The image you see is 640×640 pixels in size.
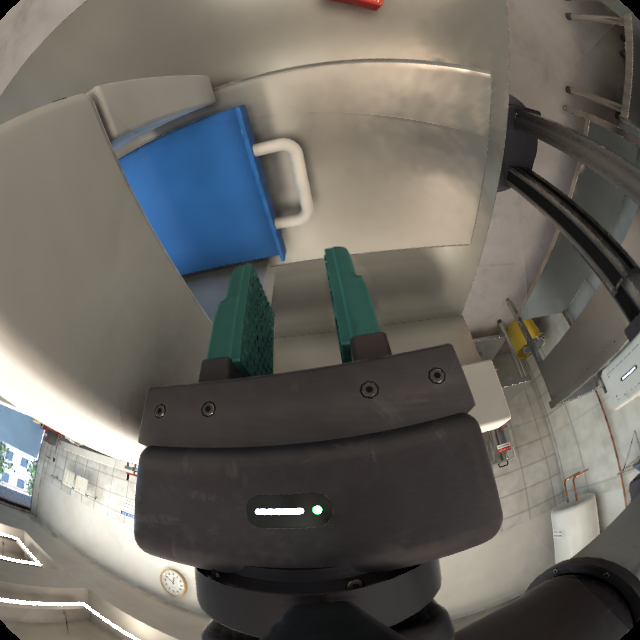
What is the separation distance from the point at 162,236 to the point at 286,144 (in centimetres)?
17.7

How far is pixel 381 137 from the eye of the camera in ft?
0.657

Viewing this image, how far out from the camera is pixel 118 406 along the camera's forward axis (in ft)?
0.239

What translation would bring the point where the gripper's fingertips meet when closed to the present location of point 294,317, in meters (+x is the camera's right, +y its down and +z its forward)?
(-0.034, 0.013, 0.343)

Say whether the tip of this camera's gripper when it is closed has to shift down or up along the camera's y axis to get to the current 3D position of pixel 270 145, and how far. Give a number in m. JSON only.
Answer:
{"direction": "up", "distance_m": 0.131}

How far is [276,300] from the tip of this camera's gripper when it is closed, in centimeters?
31.4

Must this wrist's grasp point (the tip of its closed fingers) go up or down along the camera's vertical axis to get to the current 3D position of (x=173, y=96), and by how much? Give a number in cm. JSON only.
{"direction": "up", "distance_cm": 12.1}

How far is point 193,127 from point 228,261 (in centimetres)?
15.9

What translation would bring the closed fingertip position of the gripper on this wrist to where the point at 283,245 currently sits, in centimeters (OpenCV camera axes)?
(-2.9, -6.5, 15.2)

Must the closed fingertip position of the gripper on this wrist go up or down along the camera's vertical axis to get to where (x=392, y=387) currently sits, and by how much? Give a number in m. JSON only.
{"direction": "down", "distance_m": 0.034}

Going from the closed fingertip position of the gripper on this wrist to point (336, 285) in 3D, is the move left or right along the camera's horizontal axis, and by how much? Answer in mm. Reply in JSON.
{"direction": "right", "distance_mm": 18}

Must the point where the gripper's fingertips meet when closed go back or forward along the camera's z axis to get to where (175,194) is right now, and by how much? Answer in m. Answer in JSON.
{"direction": "forward", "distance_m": 0.092}

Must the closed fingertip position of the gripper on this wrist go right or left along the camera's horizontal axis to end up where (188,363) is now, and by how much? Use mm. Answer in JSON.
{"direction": "left", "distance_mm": 57}

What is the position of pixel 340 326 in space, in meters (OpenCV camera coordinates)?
(0.007, 0.002, 0.085)

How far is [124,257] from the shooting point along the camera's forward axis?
0.084 metres

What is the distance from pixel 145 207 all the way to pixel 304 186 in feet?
0.578

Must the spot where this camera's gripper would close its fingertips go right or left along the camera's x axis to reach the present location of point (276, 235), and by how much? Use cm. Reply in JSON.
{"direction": "left", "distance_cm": 3.3}

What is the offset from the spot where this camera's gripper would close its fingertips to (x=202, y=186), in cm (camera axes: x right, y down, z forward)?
(-10.4, -11.4, 9.0)

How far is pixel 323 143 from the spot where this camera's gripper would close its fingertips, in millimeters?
165

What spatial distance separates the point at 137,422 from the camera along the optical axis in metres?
0.081
